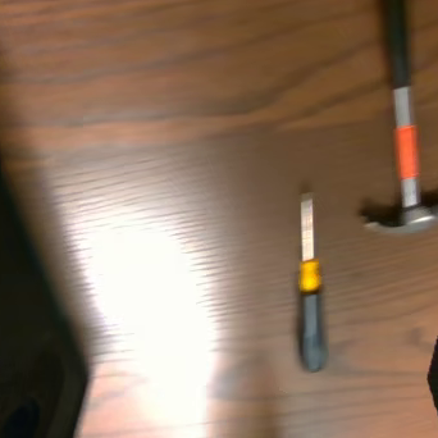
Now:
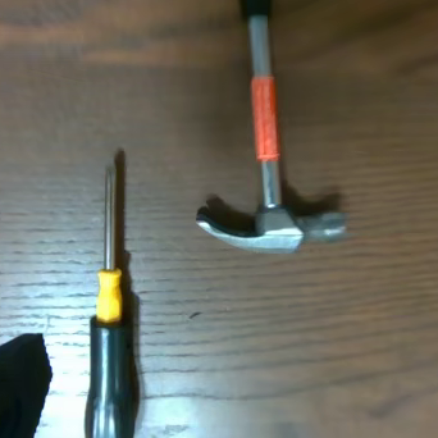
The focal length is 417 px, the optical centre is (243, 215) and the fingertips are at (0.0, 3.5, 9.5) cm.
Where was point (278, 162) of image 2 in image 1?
[417, 177]
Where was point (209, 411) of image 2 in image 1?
[367, 329]
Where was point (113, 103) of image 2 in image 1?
[300, 153]
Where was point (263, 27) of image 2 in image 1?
[406, 94]
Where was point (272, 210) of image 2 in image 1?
[412, 209]
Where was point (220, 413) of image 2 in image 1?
[373, 329]
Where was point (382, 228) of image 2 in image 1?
out of view
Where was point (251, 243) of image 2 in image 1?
[397, 230]
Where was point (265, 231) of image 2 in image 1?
[407, 222]
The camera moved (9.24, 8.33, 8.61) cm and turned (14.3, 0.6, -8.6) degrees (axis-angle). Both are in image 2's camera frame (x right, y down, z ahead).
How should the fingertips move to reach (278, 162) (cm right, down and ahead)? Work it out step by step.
Same point in image 1: (417, 177)
Lens distortion: small
Corrected for the turn = (417, 177) rotated by (-14.3, -0.6, 8.6) degrees = (411, 308)
Parallax in y = 308 - 162 = 146 px
Pixels from centre = 308 - 215 = 93 px
Depth = (focal length * move down - pixels from centre * move ahead) / parallax = (417 * 8.33 - 93 * 8.61) / 146 = (3473.61 - 800.73) / 146 = 2672.88 / 146 = 18.3 cm
Right of the camera = (x - centre x) * depth / focal length = (278 - 243) * 18.3 / 417 = 1.5 cm
Down from the camera = (y - centre y) * depth / focal length = (162 - 215) * 18.3 / 417 = -2.3 cm
From the fingertips = (right, down, depth) - fingertips = (1.5, -2.3, 18.3) - (0.0, 3.5, 9.5) = (1.5, -5.8, 8.8) cm
Between the fingers? no
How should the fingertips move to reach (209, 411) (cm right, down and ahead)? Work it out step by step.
Same point in image 1: (367, 329)
Lens distortion: small
Corrected for the turn = (367, 329) rotated by (-14.3, -0.6, 8.6) degrees = (347, 471)
Parallax in x = 347 - 209 = 138 px
Pixels from centre = 347 - 243 = 104 px
Depth = (focal length * move right - pixels from centre * move ahead) / parallax = (417 * 9.24 - 104 * 8.61) / 138 = (3853.08 - 895.44) / 138 = 2957.64 / 138 = 21.4 cm
Right of the camera = (x - centre x) * depth / focal length = (209 - 243) * 21.4 / 417 = -1.7 cm
Down from the camera = (y - centre y) * depth / focal length = (411 - 215) * 21.4 / 417 = 10.1 cm
From the fingertips = (right, down, depth) - fingertips = (-1.7, 10.1, 21.4) - (0.0, 3.5, 9.5) = (-1.7, 6.6, 11.9) cm
Between the fingers? no
